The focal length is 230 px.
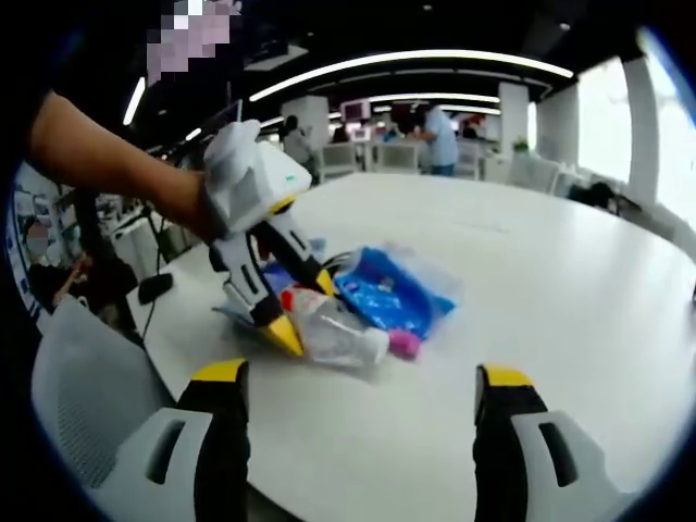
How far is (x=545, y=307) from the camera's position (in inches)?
9.40

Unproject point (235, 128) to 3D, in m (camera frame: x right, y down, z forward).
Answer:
(-0.080, -0.089, 0.116)

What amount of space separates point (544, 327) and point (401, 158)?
8.387ft

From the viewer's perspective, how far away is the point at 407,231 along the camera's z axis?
1.563 ft

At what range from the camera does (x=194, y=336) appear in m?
0.25

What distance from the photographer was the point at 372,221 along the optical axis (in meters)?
0.54

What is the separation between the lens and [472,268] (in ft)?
1.11

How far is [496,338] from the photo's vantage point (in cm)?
21.6

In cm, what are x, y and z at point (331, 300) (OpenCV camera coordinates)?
(-2.5, 3.3, 21.2)

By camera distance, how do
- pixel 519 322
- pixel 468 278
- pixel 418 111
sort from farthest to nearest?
pixel 418 111
pixel 468 278
pixel 519 322

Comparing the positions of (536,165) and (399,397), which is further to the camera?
(536,165)

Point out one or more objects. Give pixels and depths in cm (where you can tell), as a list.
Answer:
- blue pack (388, 293): 26.1 cm
- bottle (339, 335): 19.7 cm
- white table (567, 284)

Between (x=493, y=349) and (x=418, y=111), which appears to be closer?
(x=493, y=349)

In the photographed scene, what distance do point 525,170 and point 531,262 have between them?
5.070 ft

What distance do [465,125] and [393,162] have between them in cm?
376.4

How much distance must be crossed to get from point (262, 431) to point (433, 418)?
14.8 centimetres

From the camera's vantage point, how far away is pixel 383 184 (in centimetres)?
88.5

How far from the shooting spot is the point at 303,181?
0.17 meters
